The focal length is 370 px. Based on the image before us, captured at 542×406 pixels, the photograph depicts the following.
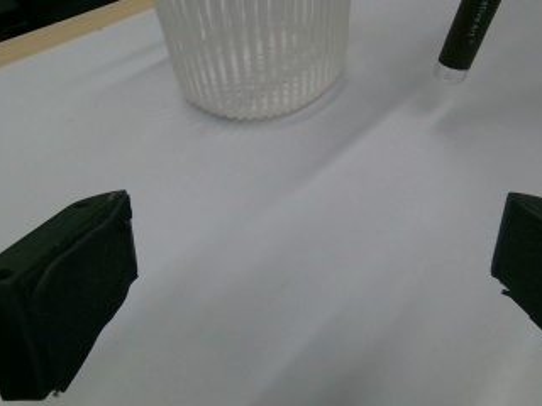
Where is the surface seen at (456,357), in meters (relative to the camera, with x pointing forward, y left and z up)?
(0.141, -0.073, -0.061)

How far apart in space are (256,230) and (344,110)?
0.113 m

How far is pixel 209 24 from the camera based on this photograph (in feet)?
0.621

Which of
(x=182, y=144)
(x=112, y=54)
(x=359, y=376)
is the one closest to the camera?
(x=359, y=376)

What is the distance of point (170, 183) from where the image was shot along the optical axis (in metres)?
0.210

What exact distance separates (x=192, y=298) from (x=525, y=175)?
192mm

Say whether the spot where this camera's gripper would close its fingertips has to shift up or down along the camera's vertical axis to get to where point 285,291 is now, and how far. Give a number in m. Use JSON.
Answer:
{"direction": "down", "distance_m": 0.033}

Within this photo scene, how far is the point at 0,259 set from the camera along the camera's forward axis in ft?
0.209

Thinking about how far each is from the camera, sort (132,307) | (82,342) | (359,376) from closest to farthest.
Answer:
(82,342) → (359,376) → (132,307)

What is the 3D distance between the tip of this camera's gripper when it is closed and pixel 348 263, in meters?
0.066

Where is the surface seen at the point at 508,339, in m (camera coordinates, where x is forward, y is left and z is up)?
(0.144, -0.097, -0.055)

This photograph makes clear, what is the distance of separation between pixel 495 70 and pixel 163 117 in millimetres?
249

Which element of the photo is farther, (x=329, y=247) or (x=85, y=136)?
(x=85, y=136)

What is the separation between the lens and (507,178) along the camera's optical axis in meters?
0.200

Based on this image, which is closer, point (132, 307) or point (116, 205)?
point (116, 205)

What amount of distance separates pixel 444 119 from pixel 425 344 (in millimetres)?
154

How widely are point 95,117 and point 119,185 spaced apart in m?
0.072

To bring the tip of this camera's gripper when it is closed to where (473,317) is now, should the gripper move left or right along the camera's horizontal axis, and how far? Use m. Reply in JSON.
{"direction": "right", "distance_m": 0.070}

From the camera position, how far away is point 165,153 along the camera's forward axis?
227 millimetres

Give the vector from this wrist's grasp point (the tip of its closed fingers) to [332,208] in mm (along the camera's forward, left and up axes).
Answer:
(80, -17, 3)

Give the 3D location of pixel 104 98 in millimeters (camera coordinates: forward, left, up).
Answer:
(268, 120, 75)

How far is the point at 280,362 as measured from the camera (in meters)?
0.144

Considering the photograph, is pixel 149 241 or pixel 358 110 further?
pixel 358 110

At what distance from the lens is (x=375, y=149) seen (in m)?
0.220

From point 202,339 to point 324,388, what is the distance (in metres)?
0.052

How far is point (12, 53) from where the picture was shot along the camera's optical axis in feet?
1.145

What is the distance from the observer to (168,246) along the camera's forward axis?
0.599 feet
